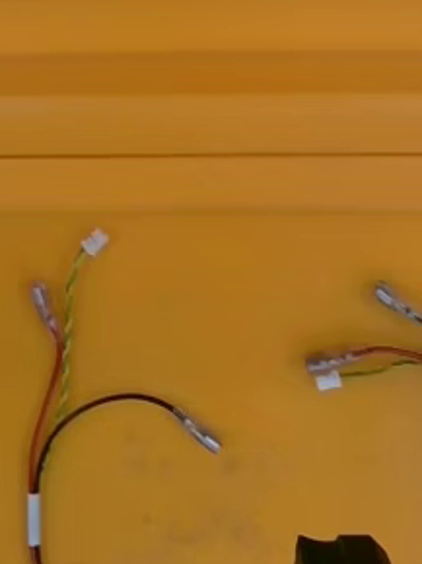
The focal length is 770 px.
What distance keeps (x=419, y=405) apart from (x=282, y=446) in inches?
1.98

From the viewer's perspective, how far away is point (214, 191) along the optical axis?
0.192 m

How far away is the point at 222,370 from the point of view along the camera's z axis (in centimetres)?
28.1

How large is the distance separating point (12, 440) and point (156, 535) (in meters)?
0.067

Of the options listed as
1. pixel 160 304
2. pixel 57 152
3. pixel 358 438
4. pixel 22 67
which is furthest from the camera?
pixel 358 438

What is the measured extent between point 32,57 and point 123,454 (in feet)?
0.484

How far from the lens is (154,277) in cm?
26.7

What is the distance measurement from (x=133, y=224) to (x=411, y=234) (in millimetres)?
93

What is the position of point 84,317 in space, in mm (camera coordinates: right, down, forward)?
(-45, 12, 271)

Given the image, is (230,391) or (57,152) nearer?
(57,152)

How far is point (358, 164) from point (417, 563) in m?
0.186

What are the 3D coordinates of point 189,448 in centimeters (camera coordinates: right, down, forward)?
(-0.9, 6.0, 29.2)

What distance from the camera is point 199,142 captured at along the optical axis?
7.39 inches

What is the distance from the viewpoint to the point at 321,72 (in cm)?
23.1

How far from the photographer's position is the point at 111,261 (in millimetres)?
264

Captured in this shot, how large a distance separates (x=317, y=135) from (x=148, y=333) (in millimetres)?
112

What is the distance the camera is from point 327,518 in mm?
305

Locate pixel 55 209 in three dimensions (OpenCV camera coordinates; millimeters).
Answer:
(-40, -19, 192)

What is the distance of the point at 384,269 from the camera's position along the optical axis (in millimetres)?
270

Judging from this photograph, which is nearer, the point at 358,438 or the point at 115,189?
the point at 115,189

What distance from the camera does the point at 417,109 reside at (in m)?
0.188

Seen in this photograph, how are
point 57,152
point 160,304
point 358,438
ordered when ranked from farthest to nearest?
point 358,438 > point 160,304 > point 57,152

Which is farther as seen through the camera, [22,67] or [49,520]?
[49,520]
